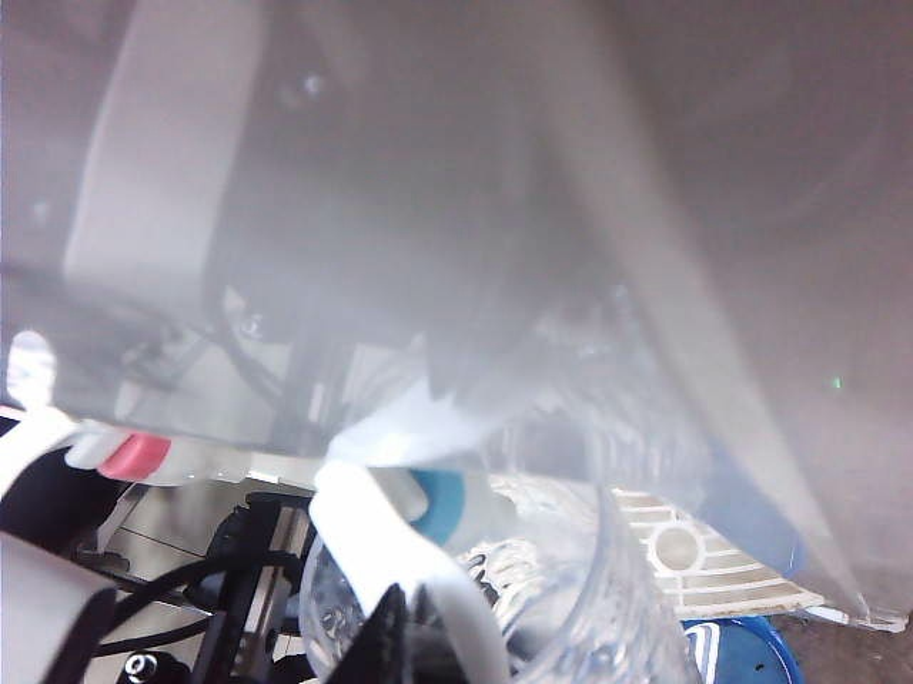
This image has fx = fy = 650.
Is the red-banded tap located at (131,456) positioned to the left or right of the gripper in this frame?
left
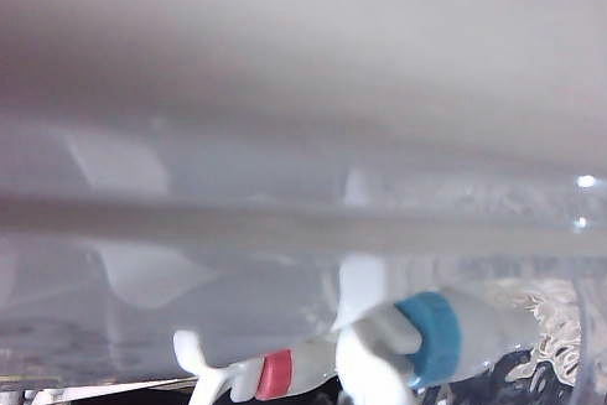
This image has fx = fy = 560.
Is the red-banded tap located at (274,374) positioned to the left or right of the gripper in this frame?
left
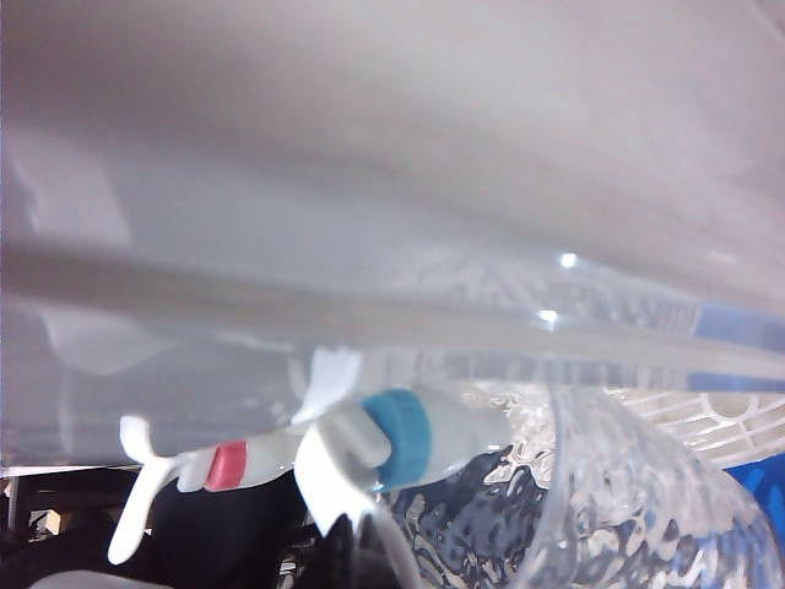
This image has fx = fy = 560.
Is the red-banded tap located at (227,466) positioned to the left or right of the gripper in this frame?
left
